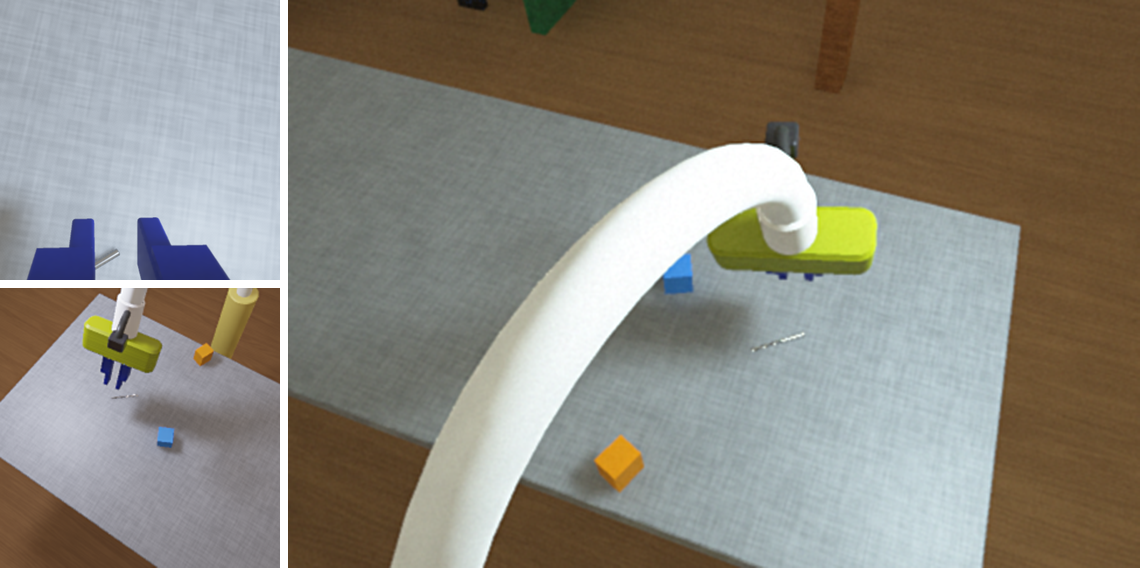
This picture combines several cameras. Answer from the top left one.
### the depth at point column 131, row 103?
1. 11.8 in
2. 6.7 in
1

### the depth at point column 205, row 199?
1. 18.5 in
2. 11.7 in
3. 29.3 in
2

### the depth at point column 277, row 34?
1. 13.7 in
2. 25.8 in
1

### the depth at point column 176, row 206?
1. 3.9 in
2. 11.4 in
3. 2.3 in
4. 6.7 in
2

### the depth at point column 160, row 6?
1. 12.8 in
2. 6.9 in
1

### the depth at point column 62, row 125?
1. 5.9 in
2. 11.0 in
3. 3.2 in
2

